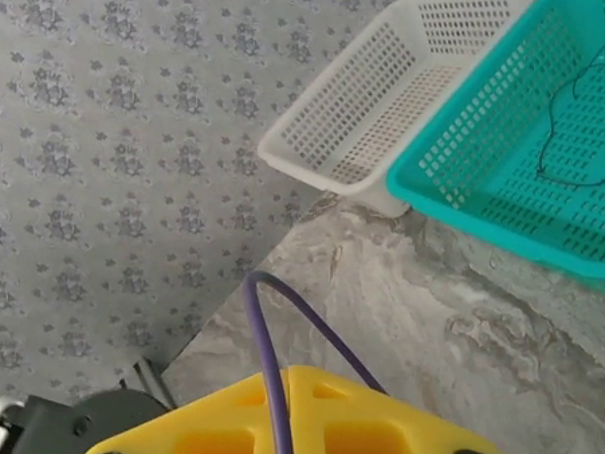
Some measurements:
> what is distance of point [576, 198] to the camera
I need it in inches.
21.0
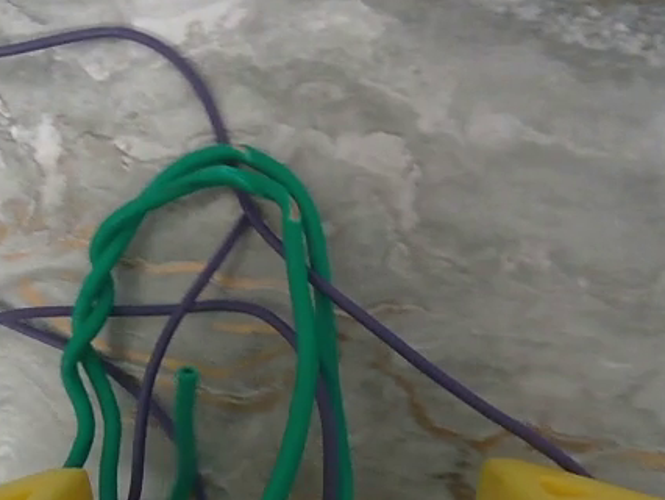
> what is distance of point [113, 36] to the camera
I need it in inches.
4.2
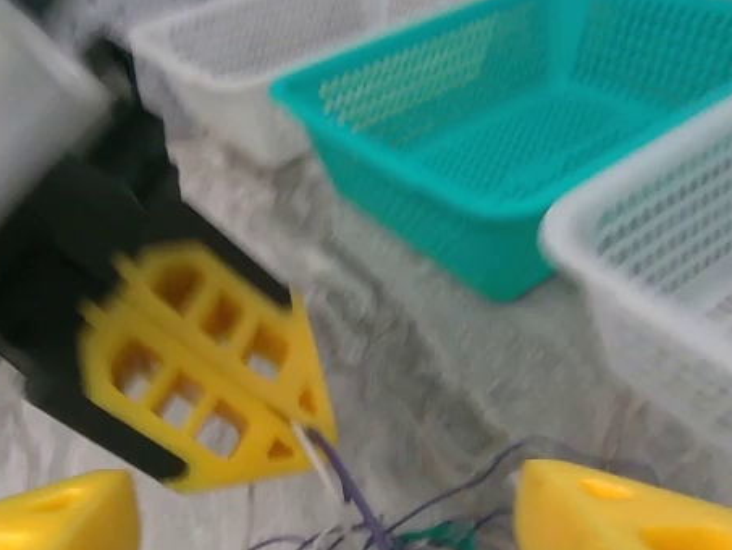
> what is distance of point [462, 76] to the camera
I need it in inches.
23.1
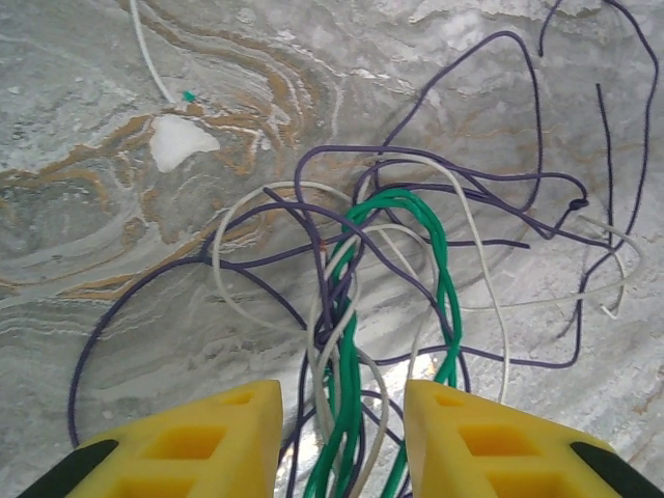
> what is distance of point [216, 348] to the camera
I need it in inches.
5.3
